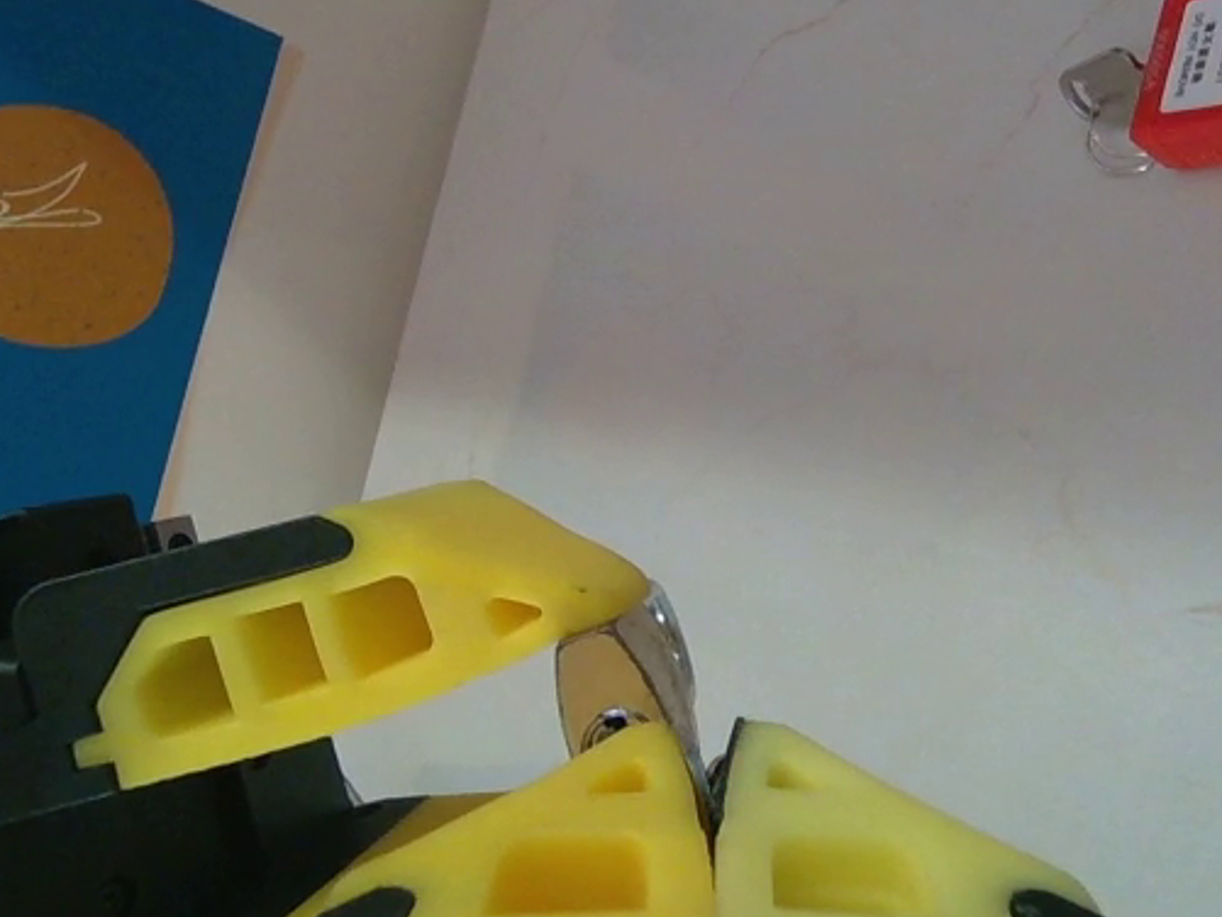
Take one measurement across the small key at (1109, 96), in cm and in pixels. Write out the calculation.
Actual span ~ 3.1 cm
Endpoints: (1091, 56), (1144, 171)
Apparent span = sqrt((1144 - 1091)**2 + (171 - 56)**2) = 127 px
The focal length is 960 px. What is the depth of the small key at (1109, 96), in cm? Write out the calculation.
Depth = focal length * actual span / apparent span = 960 * 3.1 / 127 = 23.4 cm
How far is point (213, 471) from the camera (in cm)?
69.8
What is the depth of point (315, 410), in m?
0.73
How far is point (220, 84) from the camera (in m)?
0.69
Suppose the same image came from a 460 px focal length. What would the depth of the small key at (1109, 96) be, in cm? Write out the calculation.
Depth = focal length * actual span / apparent span = 460 * 3.1 / 127 = 11.2 cm
